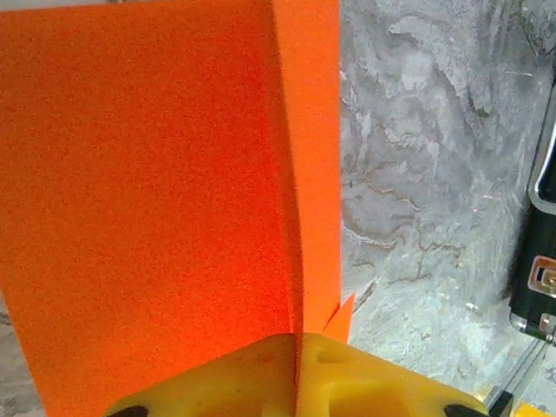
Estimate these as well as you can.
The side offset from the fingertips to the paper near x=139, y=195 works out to 0.03 m left.
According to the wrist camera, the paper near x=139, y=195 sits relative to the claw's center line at 0.03 m up.
